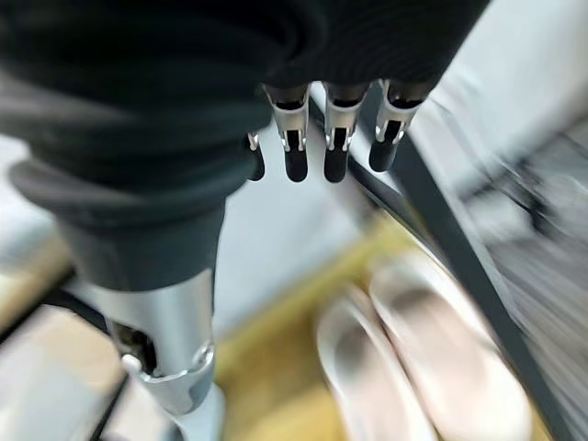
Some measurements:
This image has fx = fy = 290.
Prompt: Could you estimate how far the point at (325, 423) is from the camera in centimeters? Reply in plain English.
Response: Approximately 35.0 cm.

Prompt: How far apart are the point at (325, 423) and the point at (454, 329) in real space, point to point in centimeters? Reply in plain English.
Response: roughly 18.7 cm

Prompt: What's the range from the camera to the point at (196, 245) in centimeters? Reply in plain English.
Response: It's roughly 6.6 cm from the lens.

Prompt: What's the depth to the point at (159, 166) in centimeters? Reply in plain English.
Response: 5.2 cm from the camera.

